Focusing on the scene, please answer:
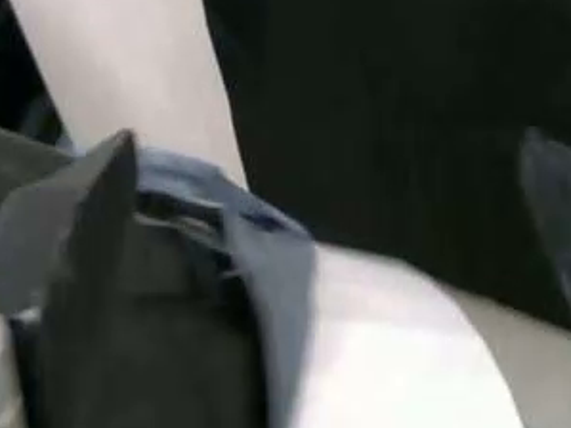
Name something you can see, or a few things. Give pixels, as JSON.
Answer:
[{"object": "trash bin", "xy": [403, 413]}]

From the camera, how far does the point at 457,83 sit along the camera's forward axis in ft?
1.25

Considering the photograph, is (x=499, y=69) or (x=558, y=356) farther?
(x=558, y=356)

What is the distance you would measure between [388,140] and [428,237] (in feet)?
0.21

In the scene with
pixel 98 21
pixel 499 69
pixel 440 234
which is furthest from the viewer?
pixel 98 21

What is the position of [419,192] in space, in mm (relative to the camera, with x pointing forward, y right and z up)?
(445, 95, 13)

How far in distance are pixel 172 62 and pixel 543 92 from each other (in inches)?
14.80

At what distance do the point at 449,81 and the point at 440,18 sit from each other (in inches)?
1.28

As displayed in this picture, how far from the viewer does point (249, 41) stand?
1.560ft

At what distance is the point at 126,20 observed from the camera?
631 millimetres

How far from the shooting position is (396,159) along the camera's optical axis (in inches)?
17.47

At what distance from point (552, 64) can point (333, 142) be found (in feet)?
0.58

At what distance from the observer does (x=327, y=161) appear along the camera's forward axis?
19.26 inches

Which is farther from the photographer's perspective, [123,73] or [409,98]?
[123,73]

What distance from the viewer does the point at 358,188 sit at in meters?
0.48

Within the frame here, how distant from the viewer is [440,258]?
46.4 cm

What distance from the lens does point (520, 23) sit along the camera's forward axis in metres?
0.34

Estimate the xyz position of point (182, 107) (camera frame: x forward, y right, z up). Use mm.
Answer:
(654, -109, 85)
